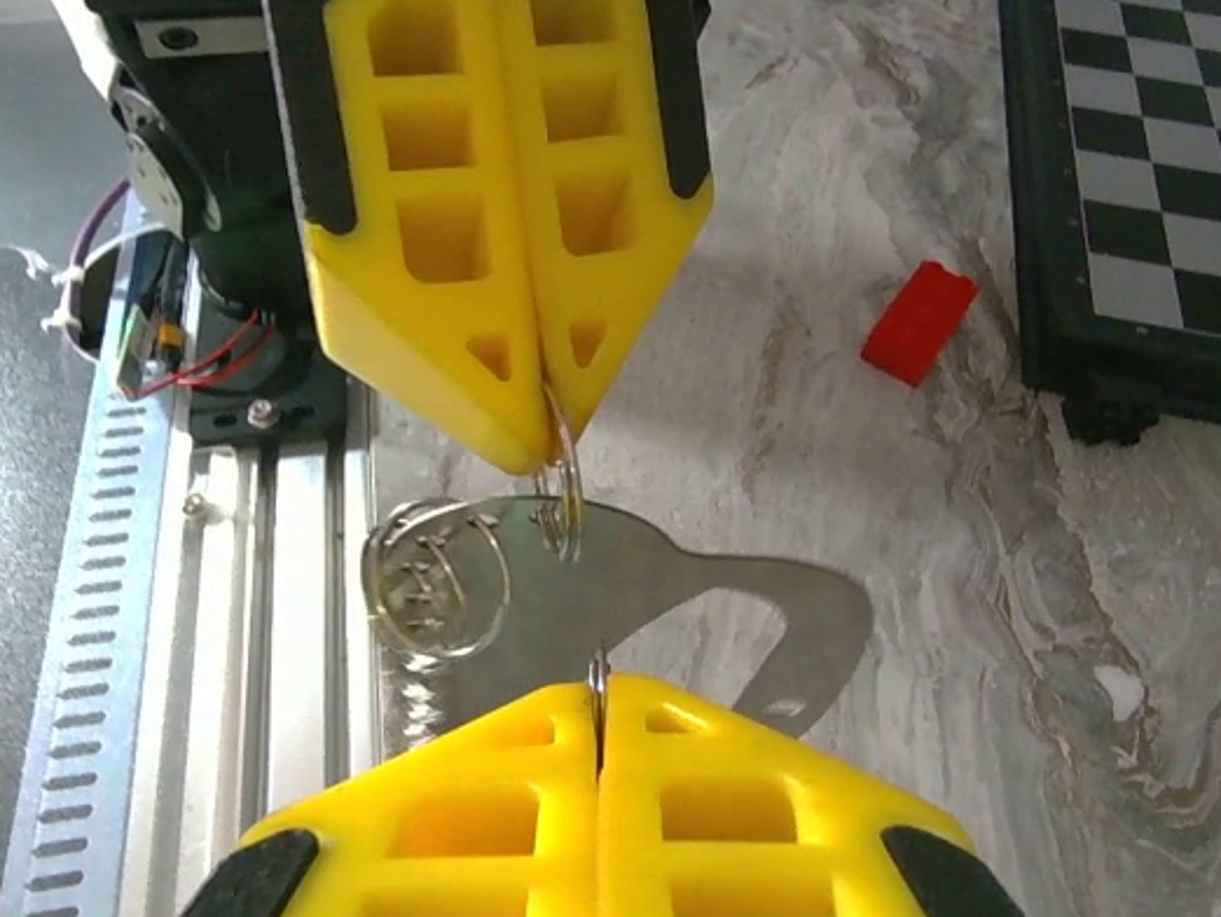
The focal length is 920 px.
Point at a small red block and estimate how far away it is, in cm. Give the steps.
Position in the image: (904, 345)
Endpoints: (892, 303), (949, 340)
Size in pixels = √((949 − 892)² + (340 − 303)²) = 68 px
Actual size ≈ 3.2 cm
Depth = focal length × actual size ÷ size in pixels = 920 × 3.2 ÷ 68 = 43.3 cm
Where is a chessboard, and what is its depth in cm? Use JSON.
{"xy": [1170, 87], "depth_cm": 52.9}
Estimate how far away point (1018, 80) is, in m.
0.560
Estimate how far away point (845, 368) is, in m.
0.453
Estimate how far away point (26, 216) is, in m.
0.495
